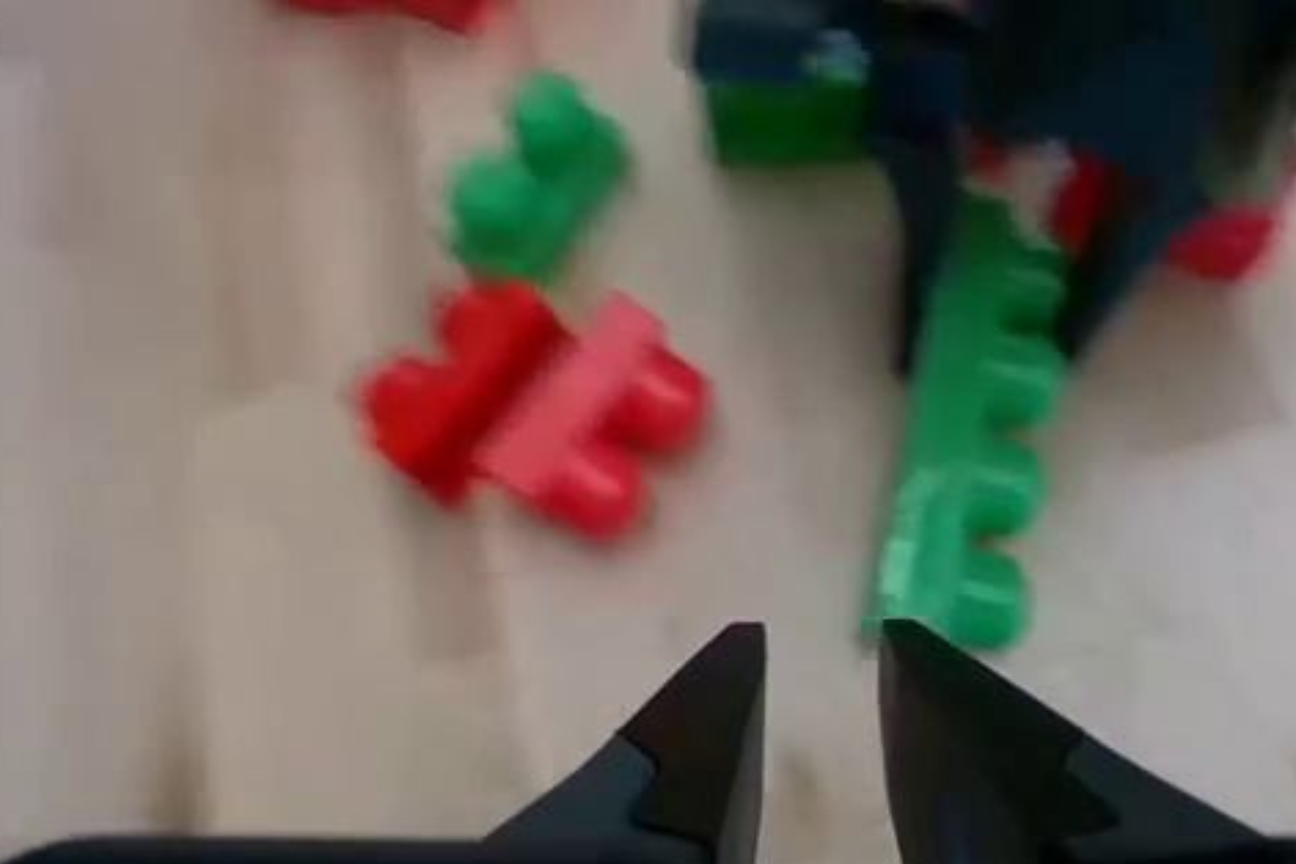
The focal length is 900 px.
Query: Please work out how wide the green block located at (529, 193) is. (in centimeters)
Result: I'd say 4 cm.
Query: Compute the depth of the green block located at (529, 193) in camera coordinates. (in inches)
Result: About 10 in.
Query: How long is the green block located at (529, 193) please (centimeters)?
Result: I make the green block located at (529, 193) about 6 cm.
